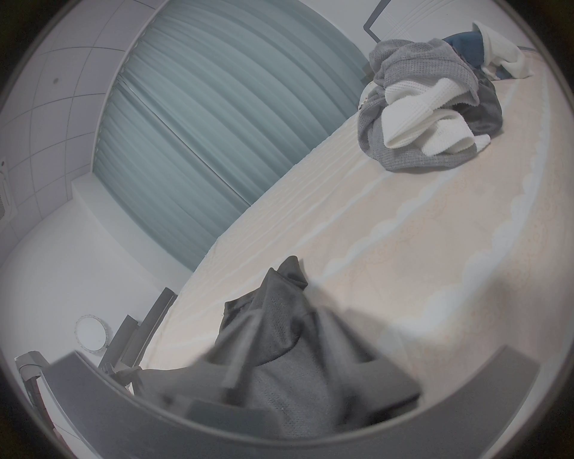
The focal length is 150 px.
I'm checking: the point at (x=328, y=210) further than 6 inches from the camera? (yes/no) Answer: Yes
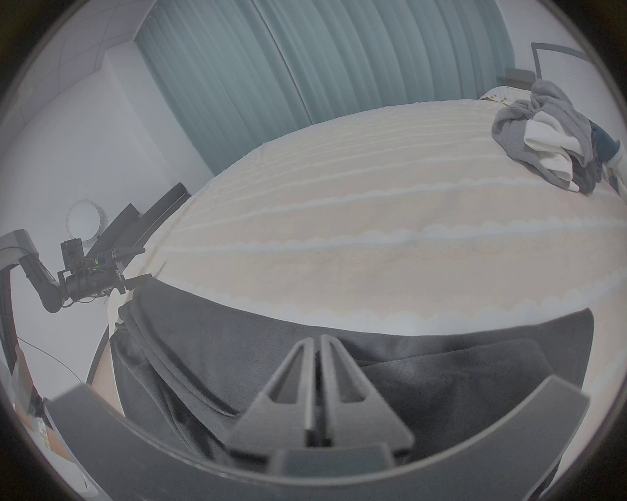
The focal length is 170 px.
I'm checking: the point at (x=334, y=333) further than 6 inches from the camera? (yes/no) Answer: No
